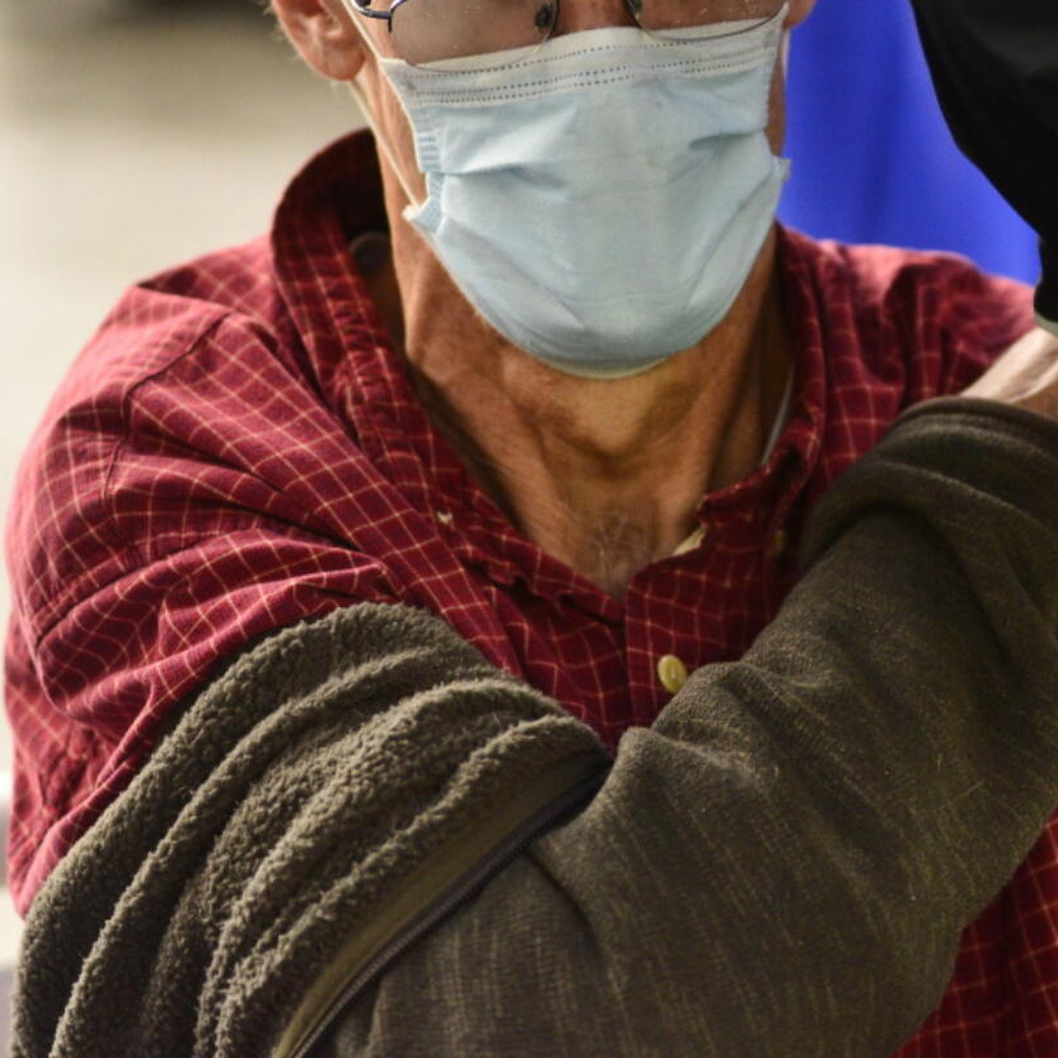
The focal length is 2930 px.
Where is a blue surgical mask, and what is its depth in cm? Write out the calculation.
Pixel: (597, 188)
Opposite edges: (409, 197), (785, 175)
Apparent size = sqrt((785 - 409)**2 + (197 - 175)**2) = 377 px
Physical size ~ 13.2 cm
Depth = focal length * physical size / apparent size = 2930 * 13.2 / 377 = 102.6 cm
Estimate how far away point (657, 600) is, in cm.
107.5
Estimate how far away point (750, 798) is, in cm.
93.1
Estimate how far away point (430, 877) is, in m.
0.926
